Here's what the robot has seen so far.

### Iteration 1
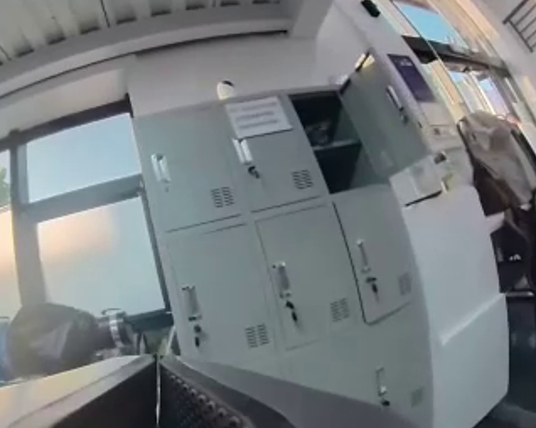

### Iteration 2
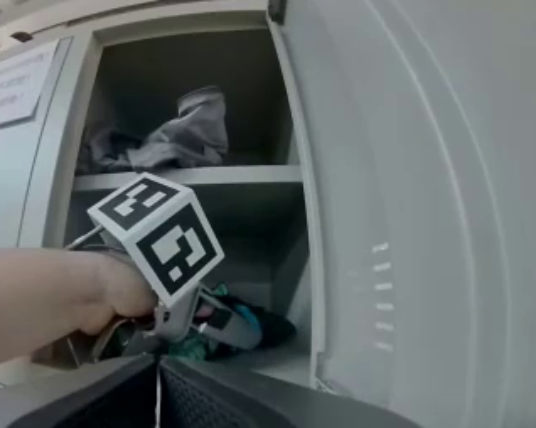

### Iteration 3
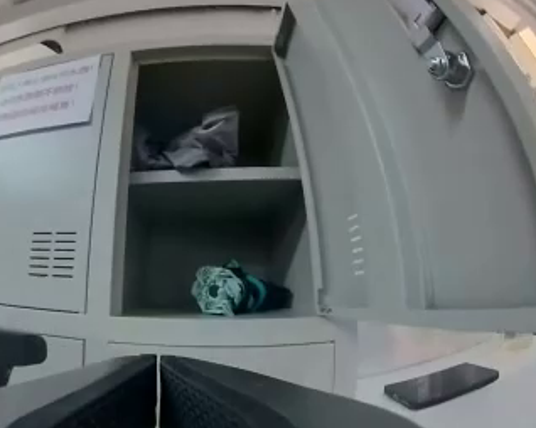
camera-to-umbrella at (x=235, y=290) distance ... 0.37 meters
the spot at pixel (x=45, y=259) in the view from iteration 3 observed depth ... 0.23 meters
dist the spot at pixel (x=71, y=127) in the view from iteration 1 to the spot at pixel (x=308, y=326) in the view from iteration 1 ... 1.89 meters
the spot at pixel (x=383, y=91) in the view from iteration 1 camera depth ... 0.92 meters
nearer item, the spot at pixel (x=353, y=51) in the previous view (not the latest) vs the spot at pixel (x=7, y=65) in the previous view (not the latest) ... The spot at pixel (x=353, y=51) in the previous view (not the latest)
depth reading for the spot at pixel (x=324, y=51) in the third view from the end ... 1.85 meters
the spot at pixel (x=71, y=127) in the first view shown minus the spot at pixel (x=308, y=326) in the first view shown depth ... 0.58 meters
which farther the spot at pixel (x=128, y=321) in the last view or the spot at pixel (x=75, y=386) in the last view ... The spot at pixel (x=128, y=321) in the last view
